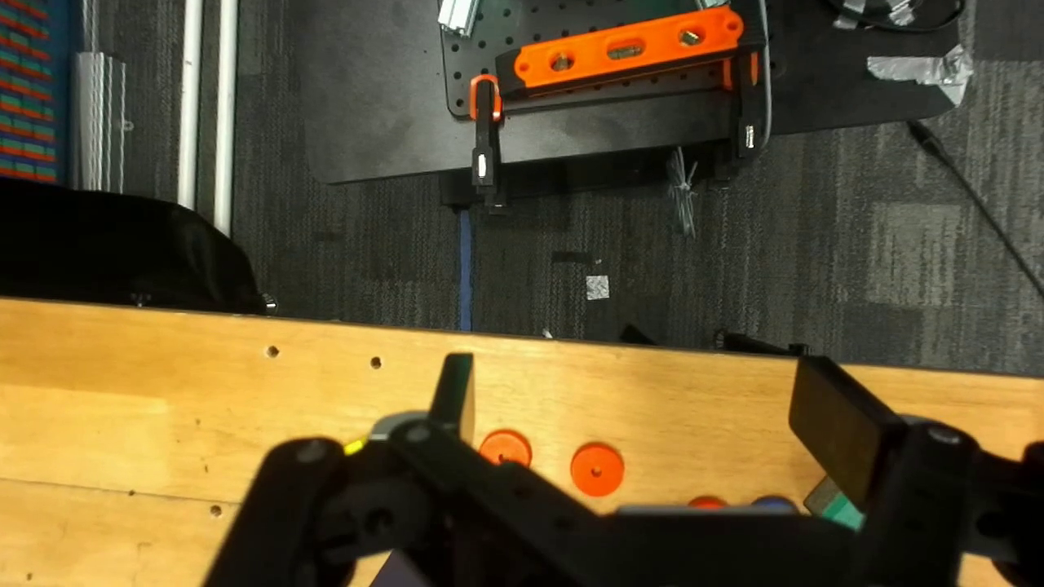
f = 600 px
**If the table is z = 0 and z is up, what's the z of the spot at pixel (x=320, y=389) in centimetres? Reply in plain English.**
Its height is 0.0 cm.

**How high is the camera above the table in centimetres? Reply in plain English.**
The camera is at 42.4 cm.

